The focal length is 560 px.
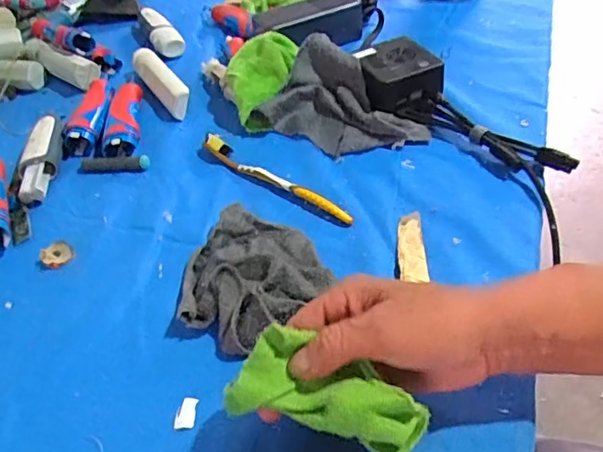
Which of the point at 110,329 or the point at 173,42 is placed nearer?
the point at 110,329

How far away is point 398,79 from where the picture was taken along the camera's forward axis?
0.546 m

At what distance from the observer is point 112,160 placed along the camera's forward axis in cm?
55.3

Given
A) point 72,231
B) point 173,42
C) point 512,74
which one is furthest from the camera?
point 173,42

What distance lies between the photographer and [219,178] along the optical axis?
0.535m

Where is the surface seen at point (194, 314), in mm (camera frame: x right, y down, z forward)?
(-77, 64, 402)

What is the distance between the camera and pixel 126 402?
1.224ft

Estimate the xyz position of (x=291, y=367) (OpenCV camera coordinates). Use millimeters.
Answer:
(-6, 81, 321)

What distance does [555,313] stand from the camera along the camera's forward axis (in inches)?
12.14

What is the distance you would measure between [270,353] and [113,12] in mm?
675

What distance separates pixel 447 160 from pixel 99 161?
0.336 m

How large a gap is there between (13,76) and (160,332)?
44.5cm

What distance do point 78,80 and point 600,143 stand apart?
124.2 cm

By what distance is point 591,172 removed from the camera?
1.364 m

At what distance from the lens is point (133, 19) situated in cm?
80.1

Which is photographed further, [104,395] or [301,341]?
[104,395]

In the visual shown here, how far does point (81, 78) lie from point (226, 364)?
438 mm

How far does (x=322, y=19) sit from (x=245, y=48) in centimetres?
11.8

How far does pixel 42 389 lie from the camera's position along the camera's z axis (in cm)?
38.5

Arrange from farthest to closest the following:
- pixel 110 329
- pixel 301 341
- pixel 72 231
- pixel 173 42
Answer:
pixel 173 42 > pixel 72 231 > pixel 110 329 > pixel 301 341

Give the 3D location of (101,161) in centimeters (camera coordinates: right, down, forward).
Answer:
(-19.7, -6.4, 55.3)

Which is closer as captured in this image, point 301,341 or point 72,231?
point 301,341

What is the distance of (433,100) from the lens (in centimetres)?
55.7
